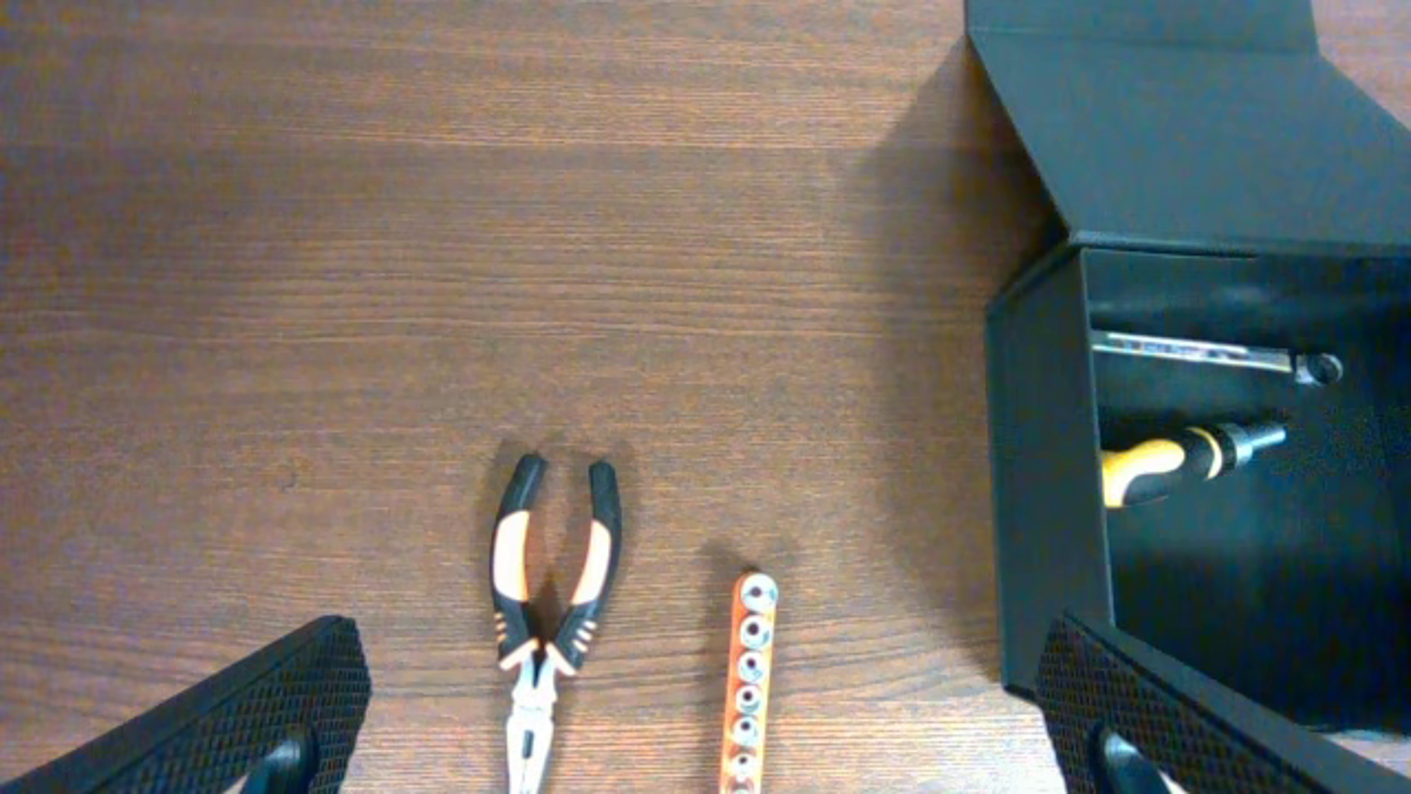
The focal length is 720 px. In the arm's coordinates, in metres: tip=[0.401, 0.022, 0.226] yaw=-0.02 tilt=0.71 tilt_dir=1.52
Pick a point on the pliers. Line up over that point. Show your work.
Pliers: pixel (545, 658)
Going straight down, the gripper lands at: (690, 601)
Error right in the image ≈ -0.061 m
Error up in the image ≈ -0.023 m
Image right, in the arm's axes = (cos(yaw), sin(yaw)) = (cos(-0.02), sin(-0.02)) = (1.000, -0.020)
Image up, in the arm's axes = (-sin(yaw), cos(yaw)) = (0.020, 1.000)
Move = error right × image right + error up × image up = -0.061 × (1.000, -0.020) + (-0.023) × (0.020, 1.000) = (-0.061, -0.022) m
Goal = tip + move = (0.401, 0.022) + (-0.061, -0.022) = (0.340, 0.000) m
Distance to move = √((-0.061)² + (-0.022)²) = 0.065 m
Lined up already (within 0.02 m)? 0.065 ≥ 0.02, so no
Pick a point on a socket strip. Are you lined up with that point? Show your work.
Socket strip: pixel (757, 592)
Going straight down, the gripper lands at: (690, 601)
Error right in the image ≈ 0.029 m
Error up in the image ≈ 0.005 m
Image right, in the arm's axes = (cos(yaw), sin(yaw)) = (cos(-0.02), sin(-0.02)) = (1.000, -0.020)
Image up, in the arm's axes = (-sin(yaw), cos(yaw)) = (0.020, 1.000)
Move = error right × image right + error up × image up = 0.029 × (1.000, -0.020) + 0.005 × (0.020, 1.000) = (0.029, 0.004) m
Goal = tip + move = (0.401, 0.022) + (0.029, 0.004) = (0.430, 0.026) m
Distance to move = √(0.029² + 0.004²) = 0.029 m
Lined up (within 0.02 m)? 0.029 ≥ 0.02, so no
